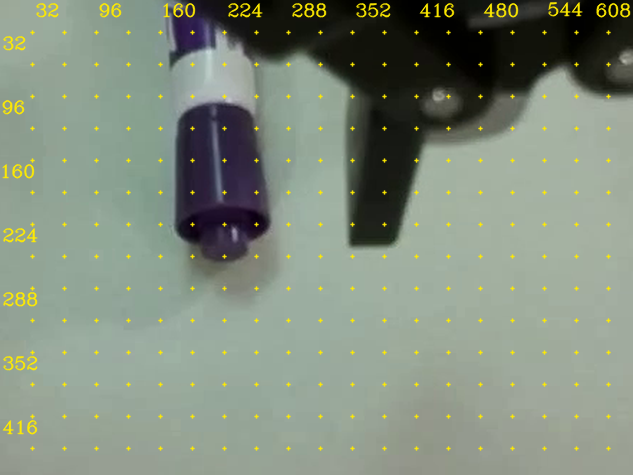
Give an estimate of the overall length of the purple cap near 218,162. Around 3.0 cm, longest side.
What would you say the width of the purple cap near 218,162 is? Somewhere near 1.7 cm.
